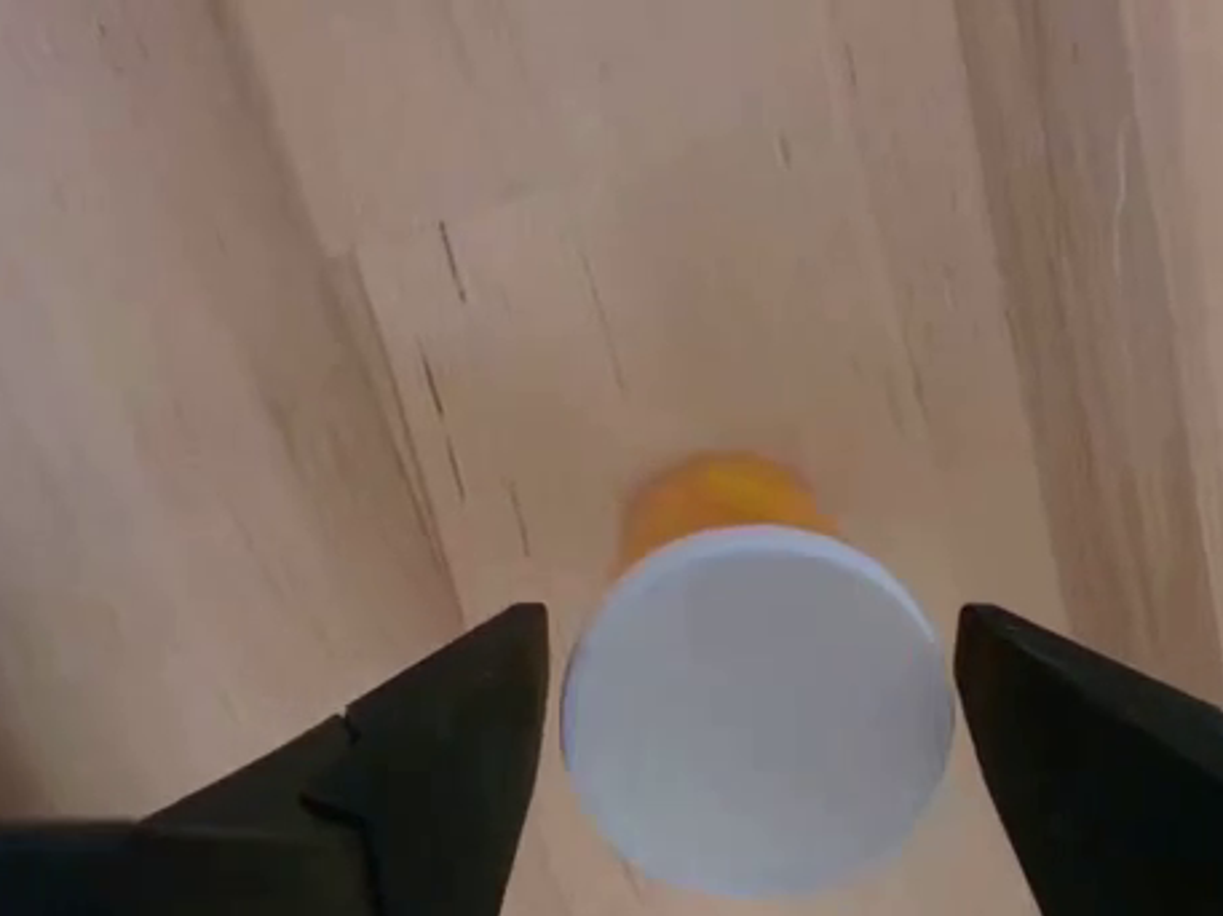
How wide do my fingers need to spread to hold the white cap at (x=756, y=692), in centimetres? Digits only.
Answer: 4.1
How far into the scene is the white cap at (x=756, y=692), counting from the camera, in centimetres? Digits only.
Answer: 9.2
